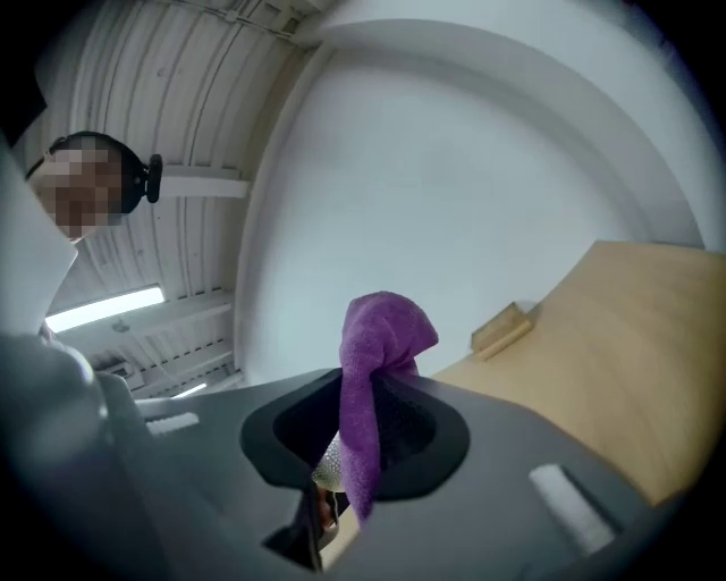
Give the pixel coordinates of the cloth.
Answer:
(380, 342)

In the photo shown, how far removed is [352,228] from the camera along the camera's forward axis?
0.83 metres

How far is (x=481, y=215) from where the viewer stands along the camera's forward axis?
20.59 inches

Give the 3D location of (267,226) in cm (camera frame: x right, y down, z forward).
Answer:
(-75.1, -45.9, 123.9)

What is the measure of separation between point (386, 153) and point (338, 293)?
2.468 feet

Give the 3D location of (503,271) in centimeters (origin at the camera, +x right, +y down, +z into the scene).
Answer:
(51.8, -4.4, 52.3)

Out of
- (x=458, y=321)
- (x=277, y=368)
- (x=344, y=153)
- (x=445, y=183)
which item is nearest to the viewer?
(x=445, y=183)

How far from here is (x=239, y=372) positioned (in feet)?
9.81

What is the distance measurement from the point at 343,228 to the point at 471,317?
2.382ft

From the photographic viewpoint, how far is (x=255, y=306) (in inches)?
65.57

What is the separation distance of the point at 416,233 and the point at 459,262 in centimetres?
20.9

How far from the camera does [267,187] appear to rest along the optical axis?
1129 mm

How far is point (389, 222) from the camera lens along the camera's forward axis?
72.6 centimetres

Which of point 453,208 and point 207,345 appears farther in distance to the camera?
point 207,345

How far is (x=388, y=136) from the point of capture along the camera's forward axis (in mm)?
619

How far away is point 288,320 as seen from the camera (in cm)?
135.7

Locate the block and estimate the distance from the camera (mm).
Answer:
[501,330], 467 mm

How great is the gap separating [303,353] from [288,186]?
1290 mm

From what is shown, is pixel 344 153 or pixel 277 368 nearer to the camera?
pixel 344 153
